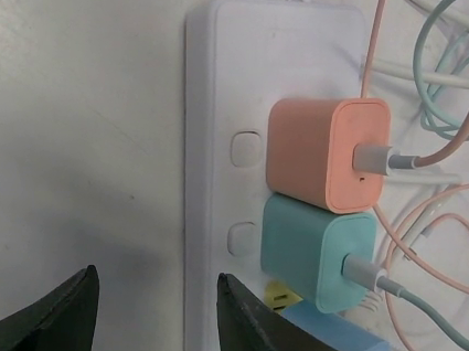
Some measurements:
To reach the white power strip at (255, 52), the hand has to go right.
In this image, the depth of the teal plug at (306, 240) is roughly 17.5cm.
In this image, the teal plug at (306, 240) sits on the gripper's right.
